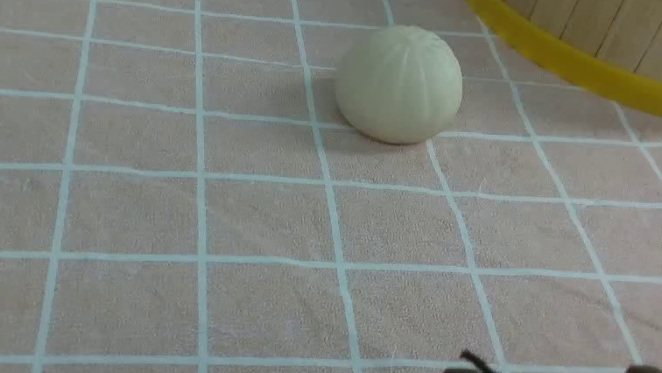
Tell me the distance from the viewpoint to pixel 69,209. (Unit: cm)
It's about 26.5 cm away.
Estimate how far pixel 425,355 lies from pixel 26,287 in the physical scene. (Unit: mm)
It comes to 127 mm.
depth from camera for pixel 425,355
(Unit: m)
Close to 0.254 m.
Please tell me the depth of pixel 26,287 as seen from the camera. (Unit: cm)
The camera is 23.6 cm from pixel 26,287.
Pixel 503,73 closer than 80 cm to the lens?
yes
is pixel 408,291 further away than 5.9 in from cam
yes
